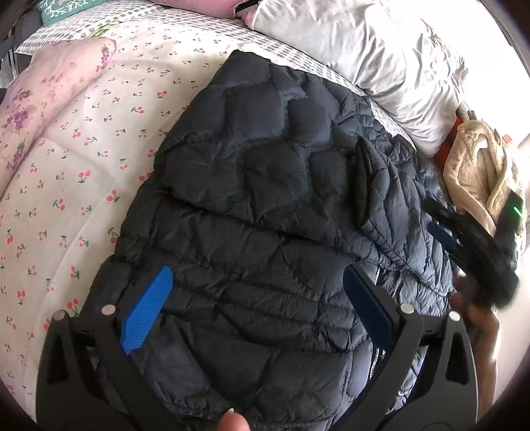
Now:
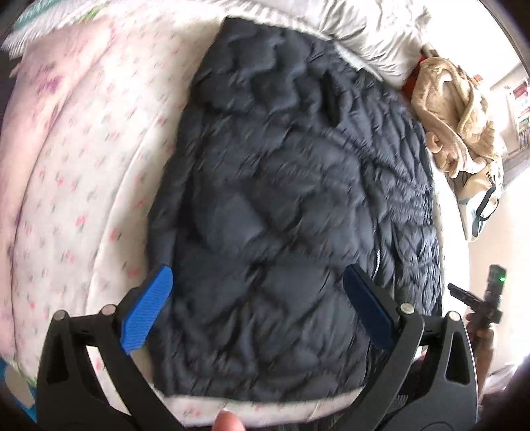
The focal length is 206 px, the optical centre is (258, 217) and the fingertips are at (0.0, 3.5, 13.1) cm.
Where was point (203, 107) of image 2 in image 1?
[164, 191]
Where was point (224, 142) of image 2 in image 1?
[180, 252]
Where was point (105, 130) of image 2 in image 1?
[56, 191]
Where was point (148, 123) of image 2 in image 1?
[99, 196]
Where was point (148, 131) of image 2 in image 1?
[97, 208]
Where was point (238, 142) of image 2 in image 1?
[198, 257]
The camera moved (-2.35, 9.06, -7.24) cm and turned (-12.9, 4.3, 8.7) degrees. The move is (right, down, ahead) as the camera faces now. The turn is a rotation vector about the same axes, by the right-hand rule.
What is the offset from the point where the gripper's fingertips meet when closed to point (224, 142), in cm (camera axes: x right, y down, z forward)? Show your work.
Match in image 1: (180, 252)
Lens distortion: too large to triangulate
Depth ≈ 21.3 cm
Right of the camera ≈ -3.8 cm
Down from the camera ≈ -8.3 cm
Offset = (right, down, depth) − fingertips = (-3.8, -8.3, 21.3) − (0.0, 3.5, 13.1) = (-3.8, -11.8, 8.2) cm
Between the fingers? no
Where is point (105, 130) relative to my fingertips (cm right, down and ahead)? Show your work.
Match in image 1: (56, 191)
Lens distortion: too large to triangulate
Depth ≈ 17.6 cm
Right of the camera ≈ -18.2 cm
Down from the camera ≈ -10.3 cm
Offset = (right, down, depth) − fingertips = (-18.2, -10.3, 17.6) − (0.0, 3.5, 13.1) = (-18.2, -13.8, 4.5) cm
Between the fingers? no
